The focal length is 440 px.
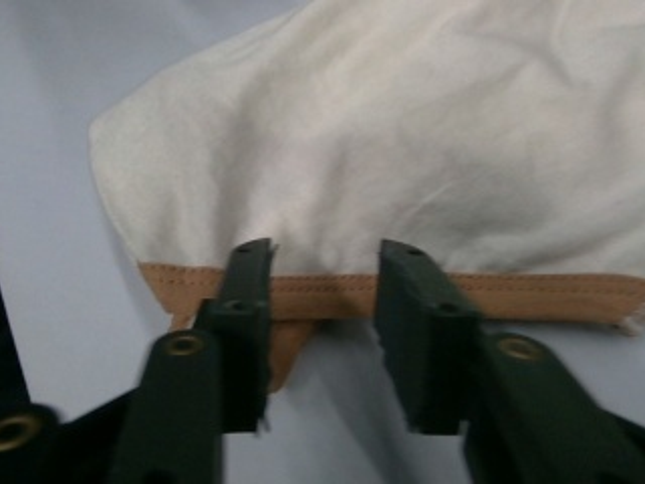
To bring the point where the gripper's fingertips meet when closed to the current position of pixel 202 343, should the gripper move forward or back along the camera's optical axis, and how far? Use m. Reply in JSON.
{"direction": "back", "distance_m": 0.047}

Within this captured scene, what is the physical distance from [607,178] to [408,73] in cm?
5.6

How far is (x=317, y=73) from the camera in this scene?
0.136 m

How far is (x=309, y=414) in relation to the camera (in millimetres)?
120

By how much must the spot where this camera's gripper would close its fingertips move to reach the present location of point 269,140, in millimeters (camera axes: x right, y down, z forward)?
(-14, -36, 14)

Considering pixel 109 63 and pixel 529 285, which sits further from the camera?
pixel 109 63

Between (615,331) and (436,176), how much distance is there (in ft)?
0.176

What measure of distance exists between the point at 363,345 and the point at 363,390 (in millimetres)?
12

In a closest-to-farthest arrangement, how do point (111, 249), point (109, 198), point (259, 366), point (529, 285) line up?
point (259, 366), point (529, 285), point (109, 198), point (111, 249)

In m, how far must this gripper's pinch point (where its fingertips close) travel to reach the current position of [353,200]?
0.020

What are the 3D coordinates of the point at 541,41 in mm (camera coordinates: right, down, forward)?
(63, -58, 133)

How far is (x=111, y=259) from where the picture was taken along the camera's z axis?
0.480 ft

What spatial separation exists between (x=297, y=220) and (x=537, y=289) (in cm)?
5.6

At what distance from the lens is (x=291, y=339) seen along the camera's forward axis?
112 mm

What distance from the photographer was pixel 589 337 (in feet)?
0.332

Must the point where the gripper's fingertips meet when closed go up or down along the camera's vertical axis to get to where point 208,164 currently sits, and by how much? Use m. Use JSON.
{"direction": "up", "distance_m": 0.028}

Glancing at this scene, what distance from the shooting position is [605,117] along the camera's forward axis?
11.1cm

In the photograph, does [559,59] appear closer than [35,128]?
Yes

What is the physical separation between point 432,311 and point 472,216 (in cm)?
4.3

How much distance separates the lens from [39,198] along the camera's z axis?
0.527ft

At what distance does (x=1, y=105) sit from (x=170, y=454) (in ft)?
0.677

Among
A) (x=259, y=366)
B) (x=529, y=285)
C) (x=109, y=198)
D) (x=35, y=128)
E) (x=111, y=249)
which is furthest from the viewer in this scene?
(x=35, y=128)

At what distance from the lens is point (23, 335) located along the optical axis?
0.139 meters

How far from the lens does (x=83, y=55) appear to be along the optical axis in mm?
189

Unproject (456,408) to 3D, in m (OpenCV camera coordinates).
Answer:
(0.021, 0.026, 0.072)

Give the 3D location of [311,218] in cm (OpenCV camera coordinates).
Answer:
(-0.3, -0.6, 11.2)

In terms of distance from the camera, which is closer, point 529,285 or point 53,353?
point 529,285
